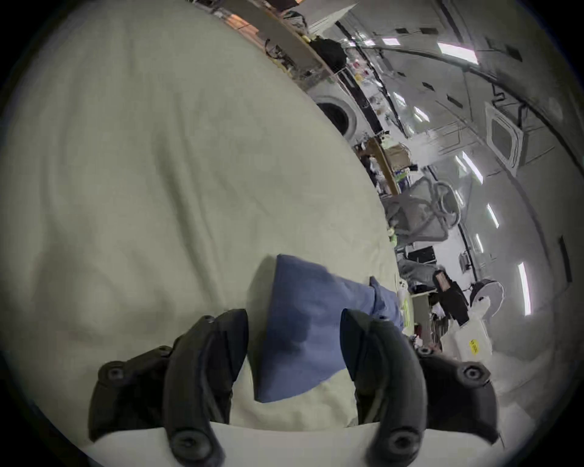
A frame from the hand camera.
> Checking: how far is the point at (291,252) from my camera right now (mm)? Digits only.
174
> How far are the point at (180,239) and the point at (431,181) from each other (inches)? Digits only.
57.7
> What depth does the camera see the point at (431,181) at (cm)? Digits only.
97.6
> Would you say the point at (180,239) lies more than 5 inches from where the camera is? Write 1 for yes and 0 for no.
0
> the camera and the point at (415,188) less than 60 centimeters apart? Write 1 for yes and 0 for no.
0
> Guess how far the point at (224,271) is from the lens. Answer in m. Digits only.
0.109
